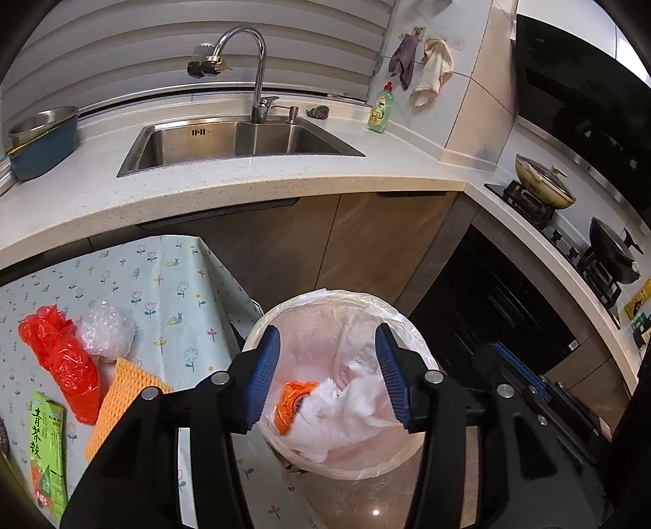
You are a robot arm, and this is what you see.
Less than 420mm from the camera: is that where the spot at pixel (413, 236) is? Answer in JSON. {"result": false}
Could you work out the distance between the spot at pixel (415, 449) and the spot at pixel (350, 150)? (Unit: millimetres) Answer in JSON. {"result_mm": 638}
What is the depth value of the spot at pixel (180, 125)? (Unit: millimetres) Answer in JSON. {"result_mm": 609}
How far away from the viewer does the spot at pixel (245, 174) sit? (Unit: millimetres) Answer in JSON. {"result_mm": 388}
